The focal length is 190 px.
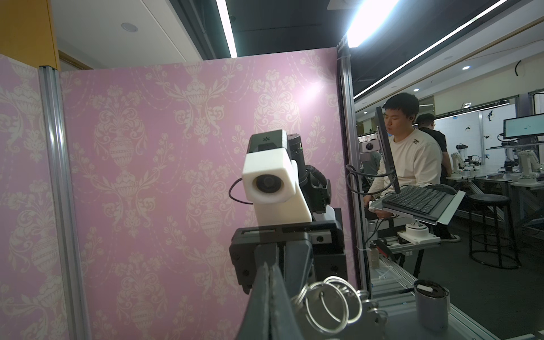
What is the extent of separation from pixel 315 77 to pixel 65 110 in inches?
34.67

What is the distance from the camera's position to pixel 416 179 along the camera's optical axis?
1159 mm

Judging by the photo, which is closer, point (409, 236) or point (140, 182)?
point (140, 182)

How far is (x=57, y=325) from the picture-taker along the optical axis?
601mm

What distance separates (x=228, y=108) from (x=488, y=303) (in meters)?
2.529

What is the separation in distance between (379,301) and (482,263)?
2.386 metres

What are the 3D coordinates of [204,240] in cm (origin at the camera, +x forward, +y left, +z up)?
(69.7, 23.7, -25.1)

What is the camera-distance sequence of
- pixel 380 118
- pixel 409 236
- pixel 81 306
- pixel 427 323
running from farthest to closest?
pixel 409 236 > pixel 81 306 > pixel 427 323 > pixel 380 118

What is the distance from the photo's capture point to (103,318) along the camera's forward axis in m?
0.675

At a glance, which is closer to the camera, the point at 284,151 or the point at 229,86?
the point at 284,151

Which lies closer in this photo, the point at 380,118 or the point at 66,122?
the point at 380,118

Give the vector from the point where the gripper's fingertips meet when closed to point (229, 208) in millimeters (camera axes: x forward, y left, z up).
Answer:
(606, 148, -92)

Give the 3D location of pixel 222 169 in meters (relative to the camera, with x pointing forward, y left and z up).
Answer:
(0.696, 0.173, -0.009)

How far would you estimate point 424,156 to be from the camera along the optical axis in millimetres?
1142

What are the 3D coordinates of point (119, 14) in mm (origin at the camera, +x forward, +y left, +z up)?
(1810, 1428, 1352)

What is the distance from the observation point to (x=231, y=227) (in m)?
0.702

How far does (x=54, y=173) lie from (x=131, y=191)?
230 mm

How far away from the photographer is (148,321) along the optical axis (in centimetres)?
68.6

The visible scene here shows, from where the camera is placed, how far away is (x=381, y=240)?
1.164 meters

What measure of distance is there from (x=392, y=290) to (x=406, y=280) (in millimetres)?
106

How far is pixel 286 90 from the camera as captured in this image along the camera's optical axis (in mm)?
704

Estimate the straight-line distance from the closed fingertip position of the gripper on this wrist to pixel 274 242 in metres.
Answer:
0.066

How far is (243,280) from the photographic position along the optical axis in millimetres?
181

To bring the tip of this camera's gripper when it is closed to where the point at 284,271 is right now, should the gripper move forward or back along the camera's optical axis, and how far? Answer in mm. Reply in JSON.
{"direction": "forward", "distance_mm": 45}

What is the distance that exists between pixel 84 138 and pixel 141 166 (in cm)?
21.0

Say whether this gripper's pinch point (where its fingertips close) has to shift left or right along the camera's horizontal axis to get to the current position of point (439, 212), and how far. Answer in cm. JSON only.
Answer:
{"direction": "right", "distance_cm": 49.7}

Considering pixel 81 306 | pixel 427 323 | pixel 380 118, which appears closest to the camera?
pixel 380 118
